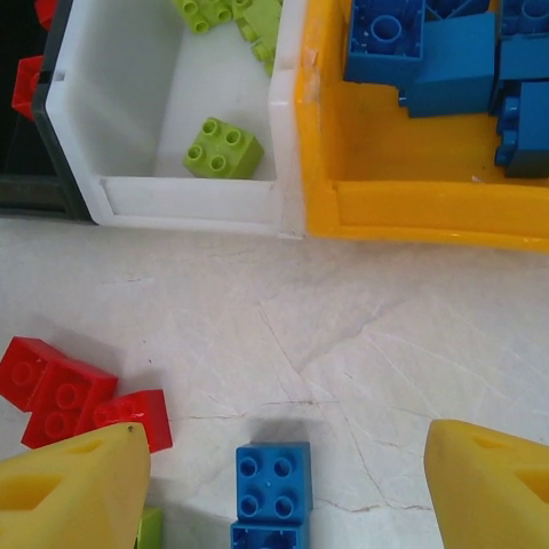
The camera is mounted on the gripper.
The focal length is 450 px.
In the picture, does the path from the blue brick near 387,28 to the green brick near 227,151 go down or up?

Down

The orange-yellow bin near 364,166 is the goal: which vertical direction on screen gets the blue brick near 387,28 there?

Down

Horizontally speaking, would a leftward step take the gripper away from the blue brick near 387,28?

Yes

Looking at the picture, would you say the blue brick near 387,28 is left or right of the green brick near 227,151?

Right

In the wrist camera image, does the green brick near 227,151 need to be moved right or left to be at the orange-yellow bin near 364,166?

Right

